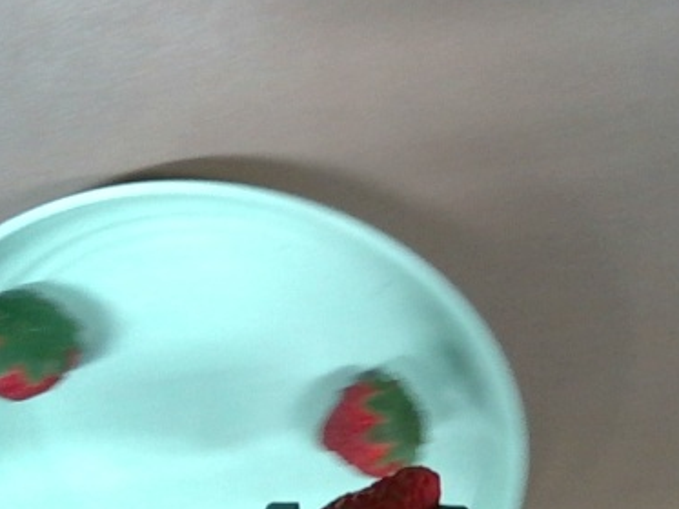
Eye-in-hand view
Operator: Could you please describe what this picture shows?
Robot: A slightly blurry close-up shows strawberries with green tops on and above a pale mint-green plate, which rests on a brownish surface.
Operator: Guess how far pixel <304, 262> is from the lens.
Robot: 217mm
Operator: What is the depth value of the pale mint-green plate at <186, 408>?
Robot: 237mm
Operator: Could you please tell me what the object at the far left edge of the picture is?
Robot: It is a strawberry with a green leafy top.
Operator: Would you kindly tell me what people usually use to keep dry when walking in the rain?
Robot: An umbrella or a raincoat.
